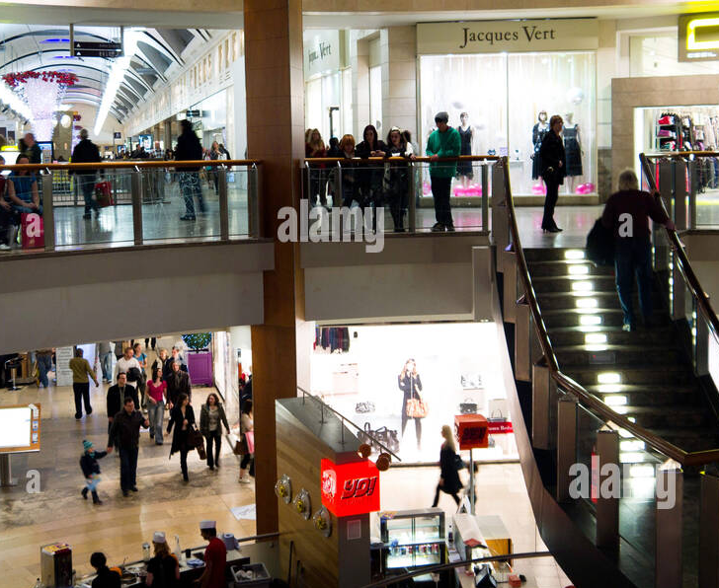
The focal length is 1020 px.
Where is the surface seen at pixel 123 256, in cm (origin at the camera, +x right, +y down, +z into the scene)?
(-296, -48, 1275)

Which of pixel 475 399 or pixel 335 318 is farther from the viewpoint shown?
pixel 475 399

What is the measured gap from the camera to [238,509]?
1647 cm

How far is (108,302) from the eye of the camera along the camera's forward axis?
12765mm

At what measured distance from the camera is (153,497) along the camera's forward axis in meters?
17.0

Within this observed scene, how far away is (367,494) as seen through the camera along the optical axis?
1160cm

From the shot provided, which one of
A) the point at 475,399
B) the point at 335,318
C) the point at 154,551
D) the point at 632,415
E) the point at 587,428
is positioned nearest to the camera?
the point at 587,428

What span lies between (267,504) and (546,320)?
5.38 meters

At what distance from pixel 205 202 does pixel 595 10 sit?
1077 cm

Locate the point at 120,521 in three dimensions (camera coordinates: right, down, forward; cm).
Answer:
(-369, 352, 1578)

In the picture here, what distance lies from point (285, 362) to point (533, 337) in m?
5.24

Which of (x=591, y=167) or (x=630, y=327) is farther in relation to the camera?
(x=591, y=167)

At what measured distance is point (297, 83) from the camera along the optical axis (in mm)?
14188

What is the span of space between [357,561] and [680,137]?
13.4 m

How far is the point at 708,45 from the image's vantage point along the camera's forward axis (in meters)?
21.2

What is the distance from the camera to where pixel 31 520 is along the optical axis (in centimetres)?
1589

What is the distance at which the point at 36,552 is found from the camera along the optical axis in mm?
14589

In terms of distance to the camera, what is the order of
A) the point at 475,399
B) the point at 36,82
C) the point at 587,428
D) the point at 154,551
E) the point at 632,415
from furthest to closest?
1. the point at 36,82
2. the point at 475,399
3. the point at 154,551
4. the point at 632,415
5. the point at 587,428

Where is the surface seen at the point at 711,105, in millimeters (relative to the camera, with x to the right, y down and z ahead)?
(7356, -3958, 21466)

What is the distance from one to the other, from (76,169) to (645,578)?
8.10 m

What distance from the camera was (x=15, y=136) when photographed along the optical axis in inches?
2169

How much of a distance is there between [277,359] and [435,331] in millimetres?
5094
